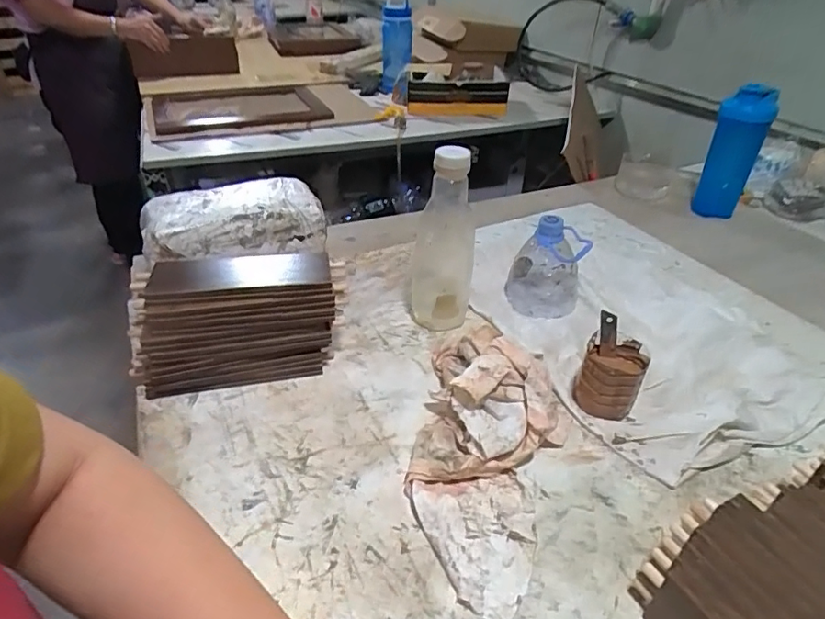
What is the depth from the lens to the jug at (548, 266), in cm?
71.6
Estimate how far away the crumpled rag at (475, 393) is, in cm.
52.7
